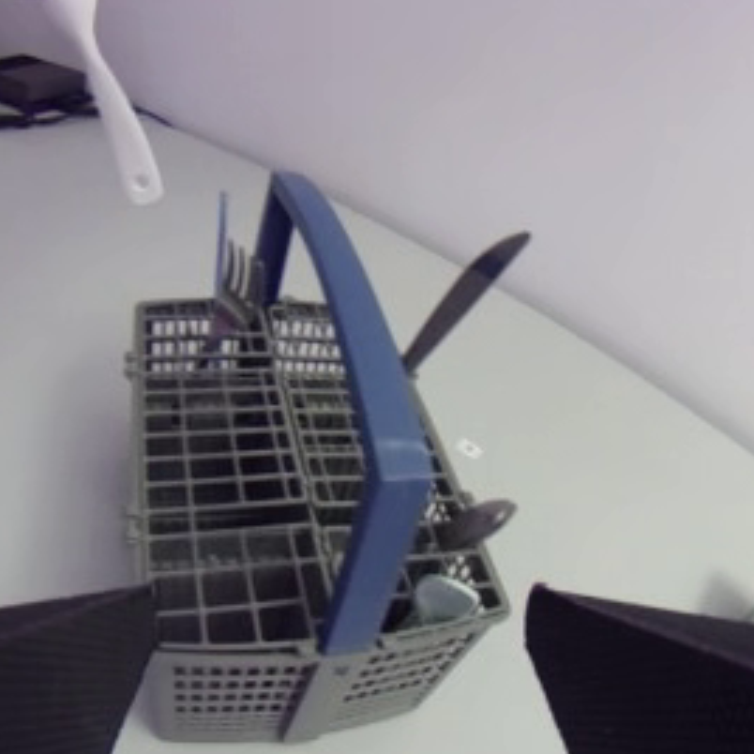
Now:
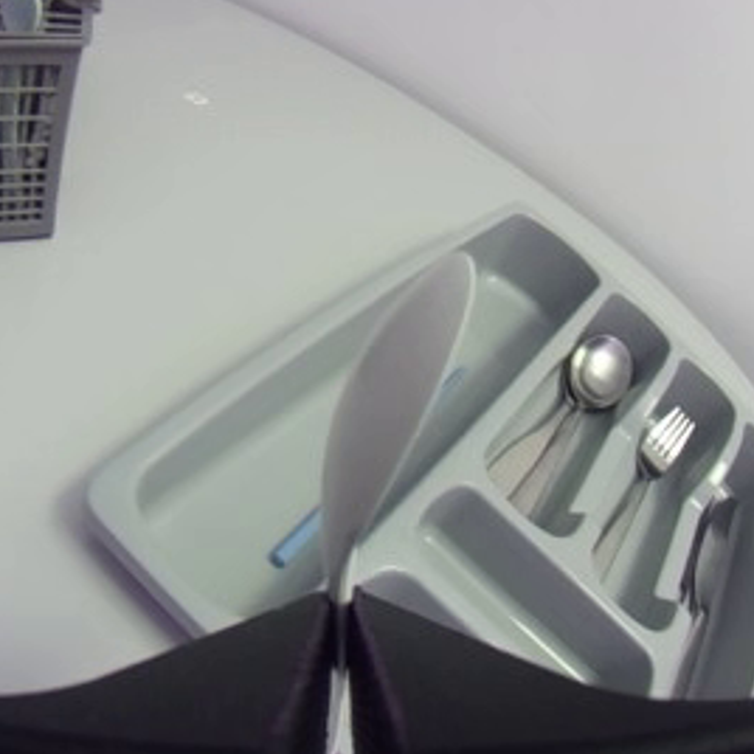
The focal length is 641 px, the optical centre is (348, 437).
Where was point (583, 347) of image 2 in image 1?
out of view
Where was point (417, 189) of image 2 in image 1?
[676, 524]
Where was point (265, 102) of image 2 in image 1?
[527, 435]
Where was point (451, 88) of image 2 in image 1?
[668, 357]
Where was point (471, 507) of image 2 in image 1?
out of view
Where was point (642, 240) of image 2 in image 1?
out of view
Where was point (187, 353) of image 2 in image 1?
out of view
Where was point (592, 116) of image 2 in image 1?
out of view
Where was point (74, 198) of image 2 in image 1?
hidden
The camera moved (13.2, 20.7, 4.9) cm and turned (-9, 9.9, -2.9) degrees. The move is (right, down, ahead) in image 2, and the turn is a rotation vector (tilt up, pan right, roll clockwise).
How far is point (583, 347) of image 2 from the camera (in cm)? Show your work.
Same point in image 1: out of view, so can't triangulate
Depth ~ 40.2 cm
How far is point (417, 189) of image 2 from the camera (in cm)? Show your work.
Same point in image 1: (676, 524)
Lens distortion: too large to triangulate
Depth ~ 49.2 cm
